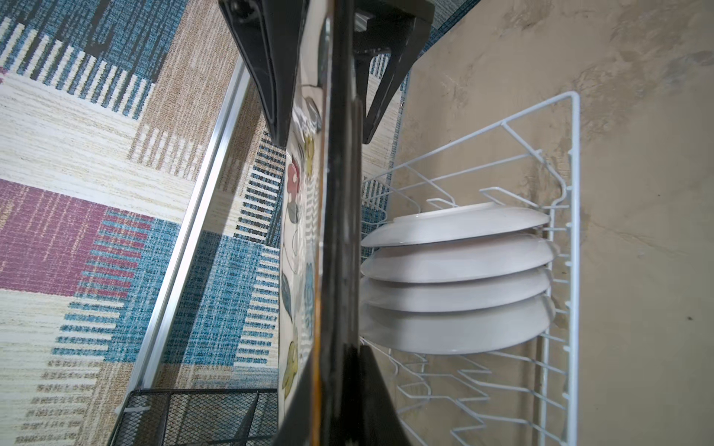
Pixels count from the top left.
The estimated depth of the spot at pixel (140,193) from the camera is 420mm.
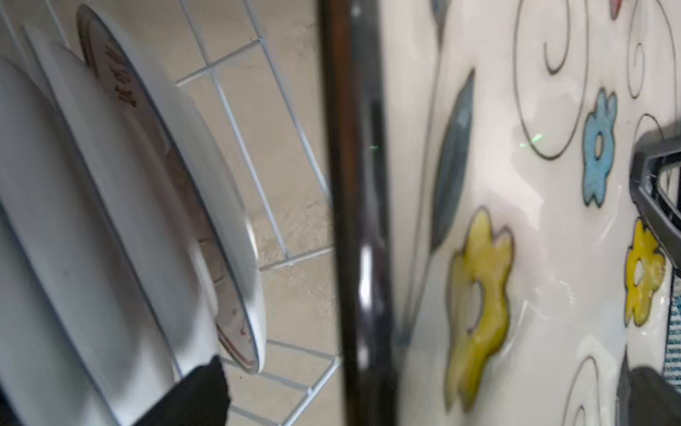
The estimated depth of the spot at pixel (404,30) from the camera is 56mm.
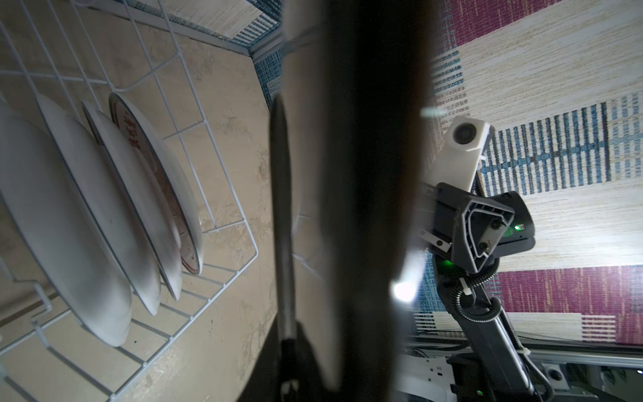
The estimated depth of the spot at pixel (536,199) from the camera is 543mm.
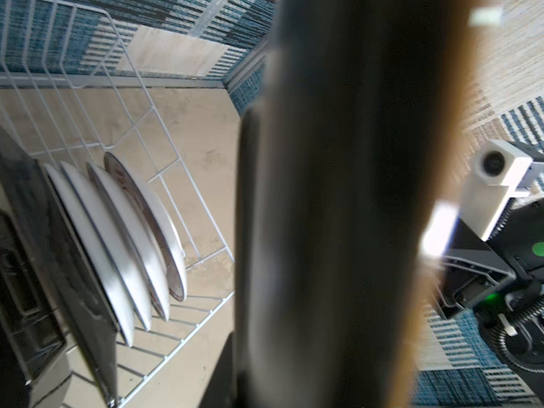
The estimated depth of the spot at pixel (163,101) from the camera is 609mm.
